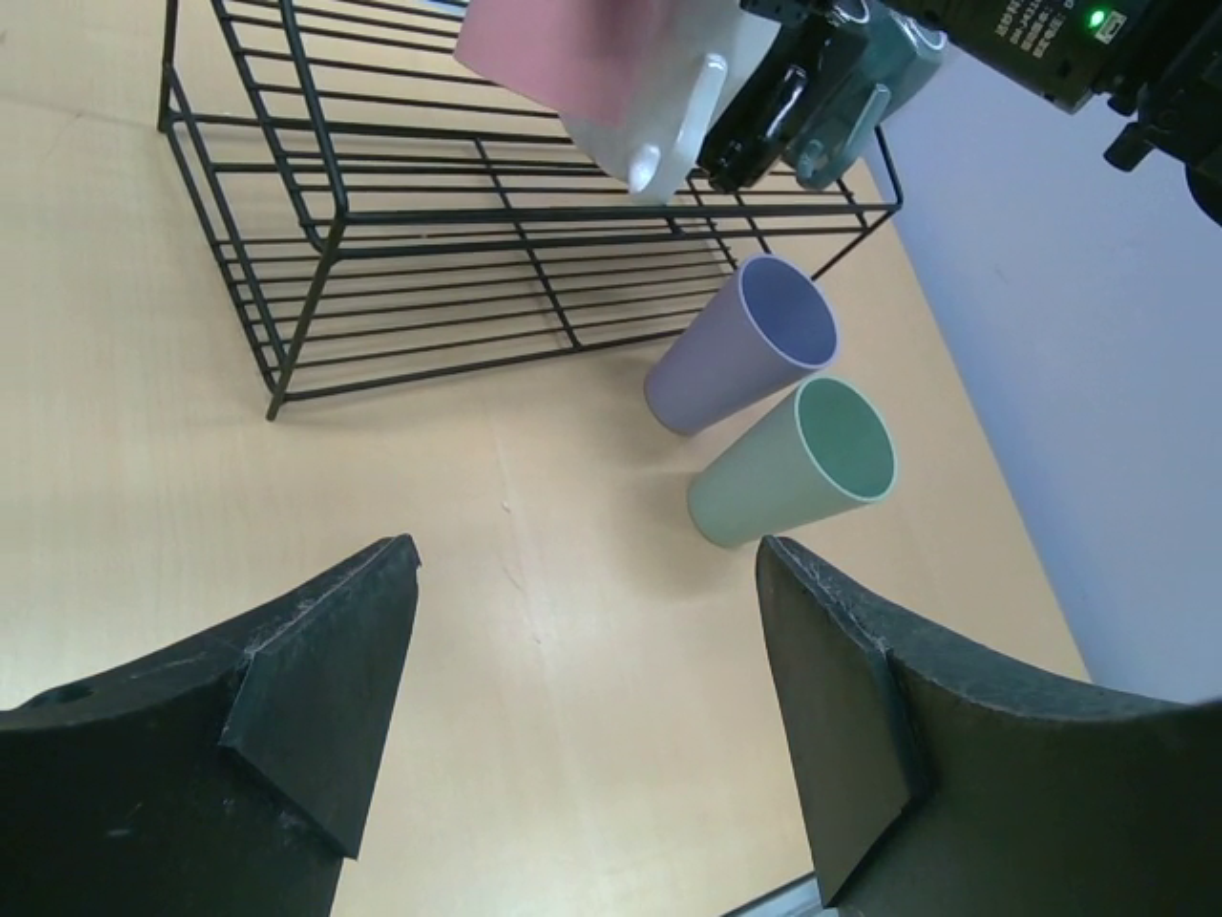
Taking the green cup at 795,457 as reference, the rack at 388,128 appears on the left side in the photo.
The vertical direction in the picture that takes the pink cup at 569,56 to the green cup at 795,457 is down.
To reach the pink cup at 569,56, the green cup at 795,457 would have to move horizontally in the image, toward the left.
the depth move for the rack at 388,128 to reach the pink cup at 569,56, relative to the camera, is closer
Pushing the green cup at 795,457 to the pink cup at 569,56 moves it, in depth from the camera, closer
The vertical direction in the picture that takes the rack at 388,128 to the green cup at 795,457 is down.
